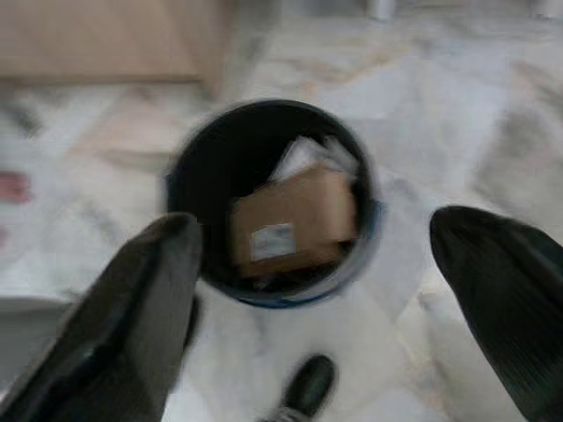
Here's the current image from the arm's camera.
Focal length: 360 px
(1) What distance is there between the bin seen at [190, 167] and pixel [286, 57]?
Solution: Around 52 cm.
